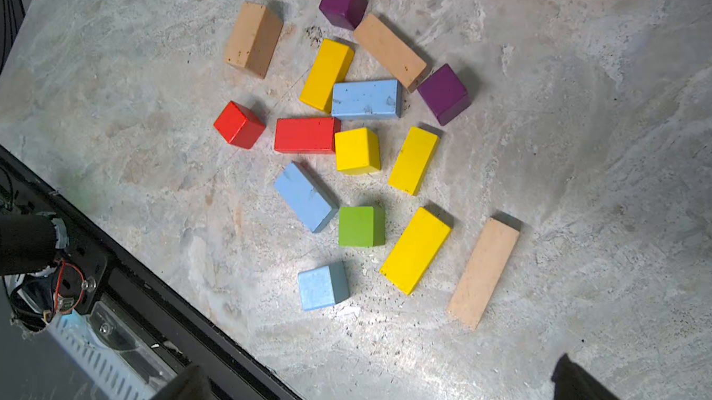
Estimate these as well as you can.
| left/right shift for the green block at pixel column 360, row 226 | left 1.2 cm |
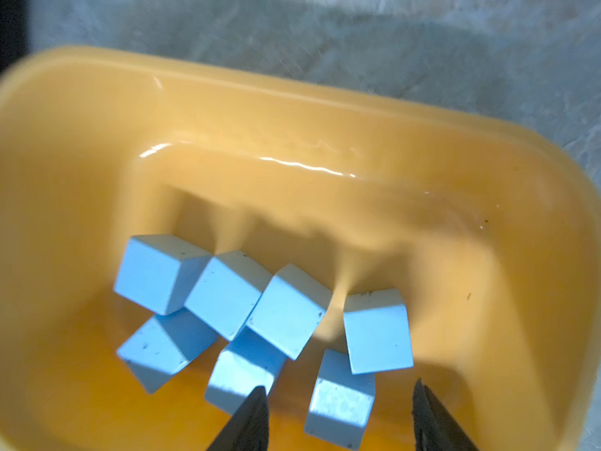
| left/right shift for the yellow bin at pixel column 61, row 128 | left 13.5 cm |
